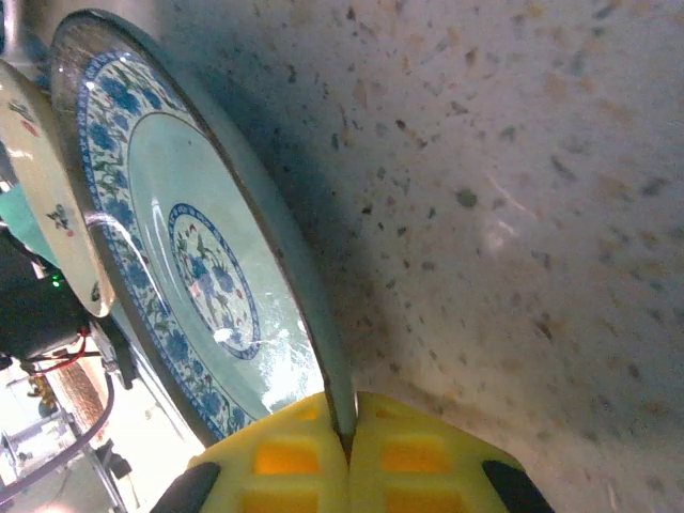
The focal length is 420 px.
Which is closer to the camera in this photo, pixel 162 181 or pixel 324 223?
pixel 324 223

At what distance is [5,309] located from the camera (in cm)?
33.5

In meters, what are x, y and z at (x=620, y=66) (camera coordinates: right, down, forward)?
(0.032, -0.022, 0.047)

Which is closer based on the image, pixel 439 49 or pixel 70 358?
pixel 439 49

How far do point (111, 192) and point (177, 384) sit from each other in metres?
0.083

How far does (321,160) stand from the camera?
90mm

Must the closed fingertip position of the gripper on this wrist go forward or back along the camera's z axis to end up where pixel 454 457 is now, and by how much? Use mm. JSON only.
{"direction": "back", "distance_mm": 29}

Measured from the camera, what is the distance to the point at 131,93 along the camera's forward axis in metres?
0.119

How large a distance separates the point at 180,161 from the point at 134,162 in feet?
0.100

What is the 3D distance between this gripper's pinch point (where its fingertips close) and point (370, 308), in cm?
2.4

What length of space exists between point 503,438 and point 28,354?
39.9 cm

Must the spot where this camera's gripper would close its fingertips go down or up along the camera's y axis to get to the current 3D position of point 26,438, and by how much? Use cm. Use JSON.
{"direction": "down", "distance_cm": 119.4}

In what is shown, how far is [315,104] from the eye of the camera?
0.085 metres

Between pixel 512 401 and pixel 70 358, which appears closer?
pixel 512 401

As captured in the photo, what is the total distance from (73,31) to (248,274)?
7.8cm

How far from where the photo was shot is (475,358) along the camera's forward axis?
7.9cm

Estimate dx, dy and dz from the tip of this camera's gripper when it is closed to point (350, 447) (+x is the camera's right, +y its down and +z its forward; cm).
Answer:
(0.0, -0.4, -2.5)

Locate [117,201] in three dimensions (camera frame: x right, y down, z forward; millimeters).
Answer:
(-89, -23, 164)

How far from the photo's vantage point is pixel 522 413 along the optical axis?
75 mm

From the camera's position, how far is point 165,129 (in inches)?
4.79

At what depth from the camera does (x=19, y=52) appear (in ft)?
0.667

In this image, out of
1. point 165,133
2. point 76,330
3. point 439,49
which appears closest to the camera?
point 439,49

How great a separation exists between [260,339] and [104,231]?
0.094m

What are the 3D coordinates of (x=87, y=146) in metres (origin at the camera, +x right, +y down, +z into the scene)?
(-0.095, -0.042, 0.153)

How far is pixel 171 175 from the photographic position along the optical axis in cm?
13.4

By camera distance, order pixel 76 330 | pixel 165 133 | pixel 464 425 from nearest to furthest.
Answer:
1. pixel 464 425
2. pixel 165 133
3. pixel 76 330

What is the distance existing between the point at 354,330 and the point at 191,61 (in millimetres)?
84
